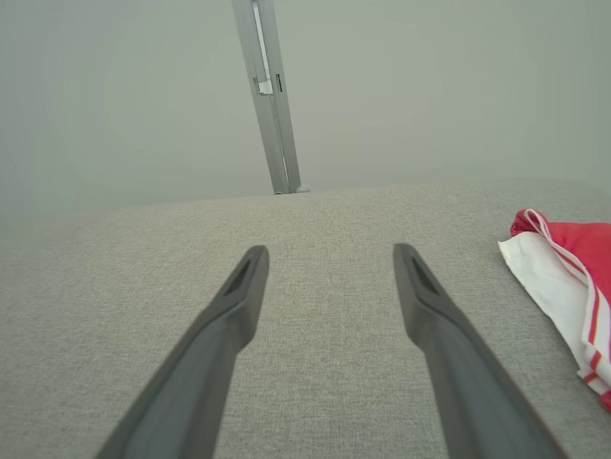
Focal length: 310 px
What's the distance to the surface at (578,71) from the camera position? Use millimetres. 588 millimetres
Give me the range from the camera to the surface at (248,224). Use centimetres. 38.9 centimetres
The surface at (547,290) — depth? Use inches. 8.9 inches
